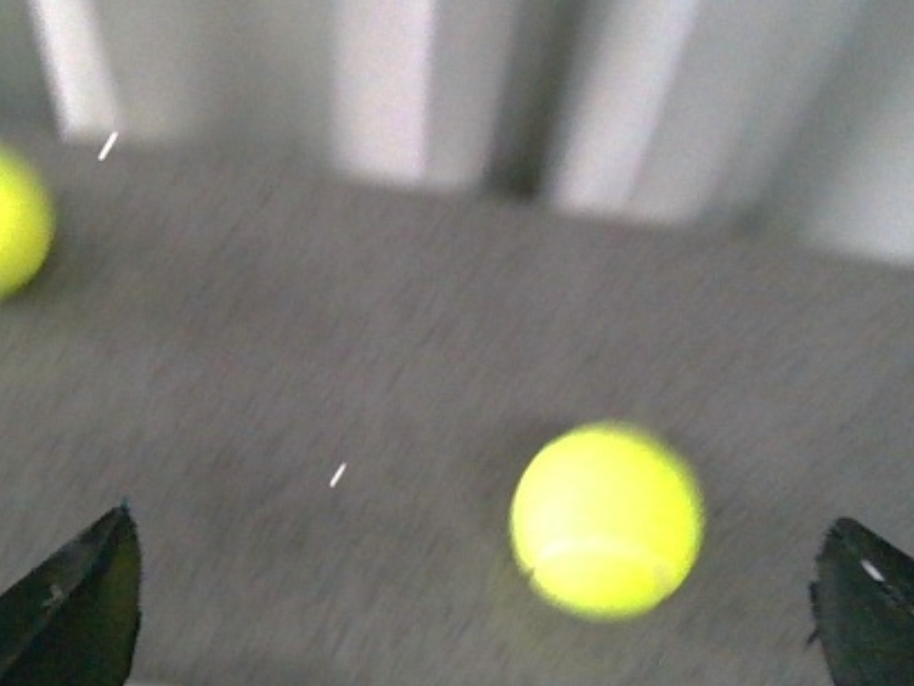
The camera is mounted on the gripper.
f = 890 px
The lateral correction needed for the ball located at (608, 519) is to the right.
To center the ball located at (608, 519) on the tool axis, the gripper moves 0.065 m to the right and 0.131 m down.
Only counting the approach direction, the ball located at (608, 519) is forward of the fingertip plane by 0.151 m.
